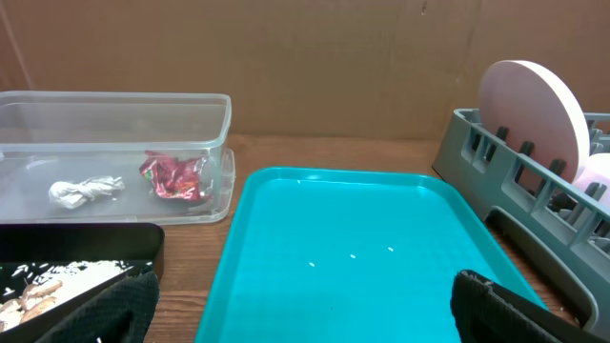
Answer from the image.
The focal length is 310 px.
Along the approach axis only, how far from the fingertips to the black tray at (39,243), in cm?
16.4 centimeters
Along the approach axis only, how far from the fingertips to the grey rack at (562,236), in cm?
17.5 centimeters
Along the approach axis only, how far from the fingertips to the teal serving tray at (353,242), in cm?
21.2 centimeters
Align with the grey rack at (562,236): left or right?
right
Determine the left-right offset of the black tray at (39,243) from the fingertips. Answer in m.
left: 0.257 meters
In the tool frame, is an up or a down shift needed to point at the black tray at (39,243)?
down
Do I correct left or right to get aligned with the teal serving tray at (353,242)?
right
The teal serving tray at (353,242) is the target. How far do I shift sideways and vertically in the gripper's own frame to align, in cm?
right: 5.4 centimeters, then down: 15.6 centimeters
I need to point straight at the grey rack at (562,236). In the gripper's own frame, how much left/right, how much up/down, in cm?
right: 25.6 centimeters, then down: 11.9 centimeters
